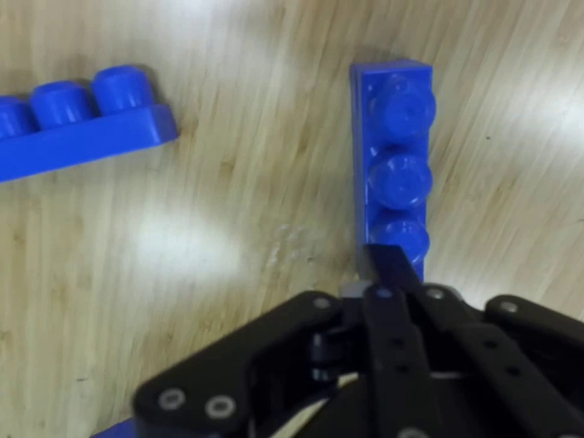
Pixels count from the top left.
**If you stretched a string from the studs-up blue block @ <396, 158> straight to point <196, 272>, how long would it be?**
149 millimeters

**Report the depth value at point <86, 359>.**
310 millimeters

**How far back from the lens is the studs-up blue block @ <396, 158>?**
193 millimeters

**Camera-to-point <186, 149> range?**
249 millimeters

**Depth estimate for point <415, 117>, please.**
182 millimeters

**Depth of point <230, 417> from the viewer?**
86 millimeters

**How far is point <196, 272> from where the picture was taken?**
280 millimeters

